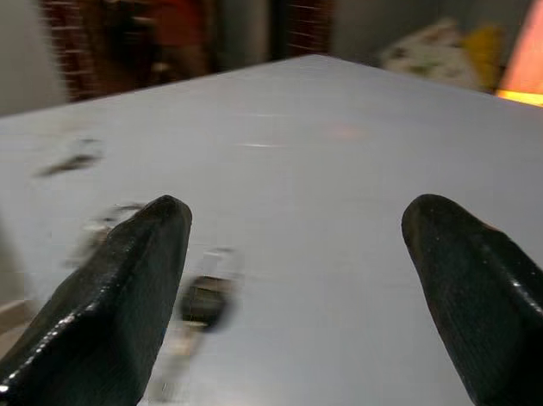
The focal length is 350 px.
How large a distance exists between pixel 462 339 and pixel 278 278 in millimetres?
177

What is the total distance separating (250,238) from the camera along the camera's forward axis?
281 millimetres

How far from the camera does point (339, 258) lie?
0.864ft

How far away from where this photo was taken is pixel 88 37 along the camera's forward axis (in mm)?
880

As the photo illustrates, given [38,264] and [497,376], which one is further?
[38,264]

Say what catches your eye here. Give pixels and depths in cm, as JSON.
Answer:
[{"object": "black-headed key", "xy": [206, 299], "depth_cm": 22.4}]

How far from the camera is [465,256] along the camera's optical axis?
73 millimetres

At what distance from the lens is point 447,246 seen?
3.13 inches

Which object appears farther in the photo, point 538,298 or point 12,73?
point 12,73

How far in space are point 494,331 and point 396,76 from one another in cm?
90.9

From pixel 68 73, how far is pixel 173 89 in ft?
1.117

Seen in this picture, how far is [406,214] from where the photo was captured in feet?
0.337

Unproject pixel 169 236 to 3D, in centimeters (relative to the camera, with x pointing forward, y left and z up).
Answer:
(8.3, 2.4, -0.8)

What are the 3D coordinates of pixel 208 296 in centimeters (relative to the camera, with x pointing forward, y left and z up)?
(22.6, 4.1, -6.1)

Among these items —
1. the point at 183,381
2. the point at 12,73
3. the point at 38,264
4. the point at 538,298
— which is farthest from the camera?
the point at 12,73

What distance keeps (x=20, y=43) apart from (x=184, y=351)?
96.1cm

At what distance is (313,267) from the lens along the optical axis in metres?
0.255

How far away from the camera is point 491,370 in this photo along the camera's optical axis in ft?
0.215
